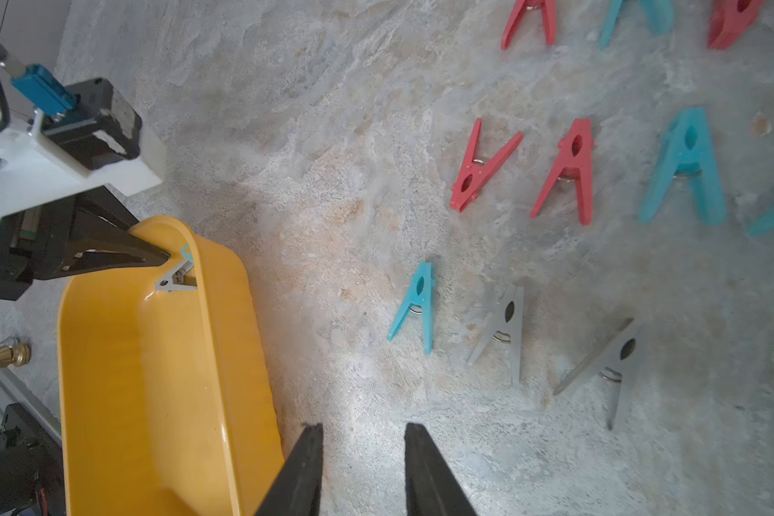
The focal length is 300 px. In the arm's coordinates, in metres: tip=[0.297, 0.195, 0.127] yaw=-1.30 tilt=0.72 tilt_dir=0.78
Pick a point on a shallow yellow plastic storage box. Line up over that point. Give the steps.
Shallow yellow plastic storage box: at (169, 418)
Where the gripper would land: (432, 373)
Gap right in the picture ≈ -0.242 m
Gap up in the picture ≈ -0.054 m
Picture right, in the arm's axes = (cos(yaw), sin(yaw)) = (cos(-1.30), sin(-1.30)) = (0.267, -0.964)
Picture up, in the arm's axes = (-sin(yaw), cos(yaw)) = (0.964, 0.267)
Move = gap right · picture right + gap up · picture up = -0.242 · (0.267, -0.964) + (-0.054) · (0.964, 0.267) = (-0.117, 0.219) m
New position = tip + move = (0.297, 0.195) + (-0.117, 0.219) = (0.180, 0.414) m
Distance to move = √((-0.117)² + 0.219²) = 0.248 m
Lined up before moving (within 0.02 m)? 0.248 ≥ 0.02, so no
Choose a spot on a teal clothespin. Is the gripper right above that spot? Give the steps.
Teal clothespin: at (687, 158)
Where the gripper would land: (432, 373)
Gap right in the picture ≈ 0.133 m
Gap up in the picture ≈ 0.108 m
Picture right, in the arm's axes = (cos(yaw), sin(yaw)) = (cos(-1.30), sin(-1.30)) = (0.267, -0.964)
Picture up, in the arm's axes = (-sin(yaw), cos(yaw)) = (0.964, 0.267)
Move = gap right · picture right + gap up · picture up = 0.133 · (0.267, -0.964) + 0.108 · (0.964, 0.267) = (0.140, -0.099) m
New position = tip + move = (0.297, 0.195) + (0.140, -0.099) = (0.437, 0.096) m
Distance to move = √(0.140² + (-0.099)²) = 0.171 m
Lined up (within 0.02 m)? 0.171 ≥ 0.02, so no
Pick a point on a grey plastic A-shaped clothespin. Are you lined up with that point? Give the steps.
Grey plastic A-shaped clothespin: at (614, 361)
Where the gripper would land: (432, 373)
Gap right in the picture ≈ 0.096 m
Gap up in the picture ≈ 0.014 m
Picture right, in the arm's axes = (cos(yaw), sin(yaw)) = (cos(-1.30), sin(-1.30)) = (0.267, -0.964)
Picture up, in the arm's axes = (-sin(yaw), cos(yaw)) = (0.964, 0.267)
Move = gap right · picture right + gap up · picture up = 0.096 · (0.267, -0.964) + 0.014 · (0.964, 0.267) = (0.039, -0.089) m
New position = tip + move = (0.297, 0.195) + (0.039, -0.089) = (0.336, 0.106) m
Distance to move = √(0.039² + (-0.089)²) = 0.097 m
Lined up (within 0.02 m)? 0.097 ≥ 0.02, so no
